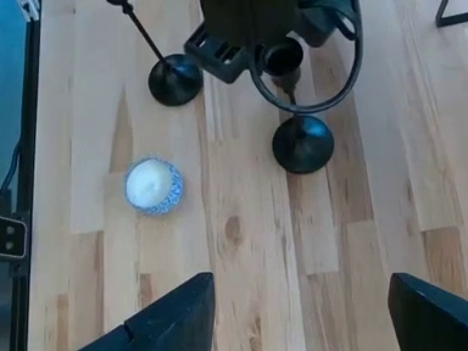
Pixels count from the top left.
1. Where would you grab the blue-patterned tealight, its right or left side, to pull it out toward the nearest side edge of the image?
left
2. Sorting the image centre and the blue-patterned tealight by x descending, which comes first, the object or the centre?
the centre
